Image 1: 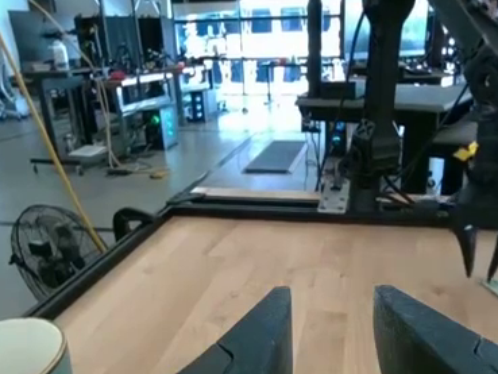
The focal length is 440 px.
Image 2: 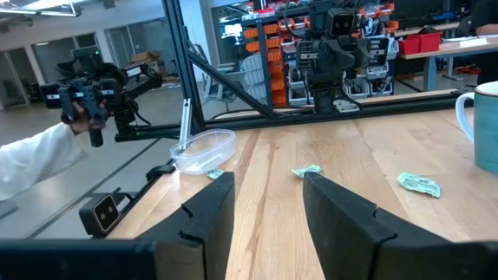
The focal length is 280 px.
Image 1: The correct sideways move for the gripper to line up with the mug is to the left.
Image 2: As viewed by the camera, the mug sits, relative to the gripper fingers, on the right.
